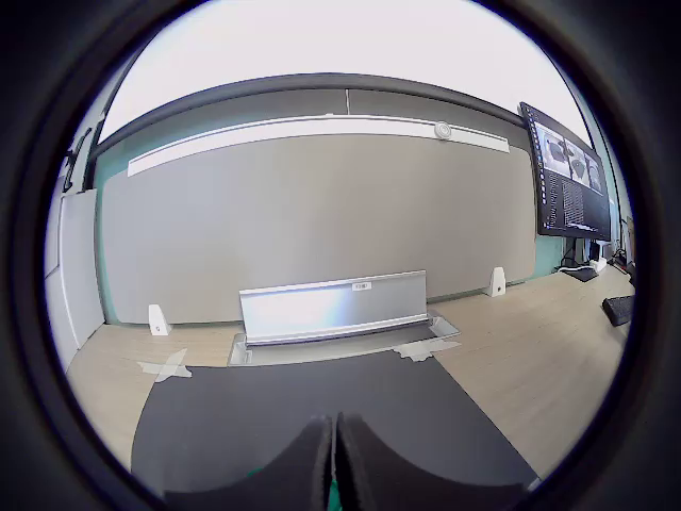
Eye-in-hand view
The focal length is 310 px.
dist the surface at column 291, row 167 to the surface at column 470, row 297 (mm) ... 430
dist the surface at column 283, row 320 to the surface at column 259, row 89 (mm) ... 389
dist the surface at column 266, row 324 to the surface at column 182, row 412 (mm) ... 249
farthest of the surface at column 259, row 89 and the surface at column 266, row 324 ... surface at column 266, row 324
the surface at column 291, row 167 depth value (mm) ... 442
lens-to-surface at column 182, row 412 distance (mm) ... 245
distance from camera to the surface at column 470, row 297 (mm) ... 576
